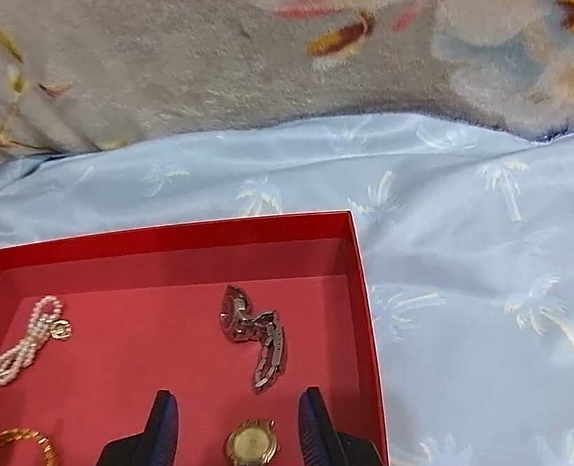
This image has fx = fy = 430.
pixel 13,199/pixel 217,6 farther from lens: pixel 13,199
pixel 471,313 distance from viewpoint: 233 millimetres
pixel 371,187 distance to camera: 294 millimetres
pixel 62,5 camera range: 287 millimetres
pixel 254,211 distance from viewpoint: 292 millimetres
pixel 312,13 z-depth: 285 millimetres
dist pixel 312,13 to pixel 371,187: 132 millimetres
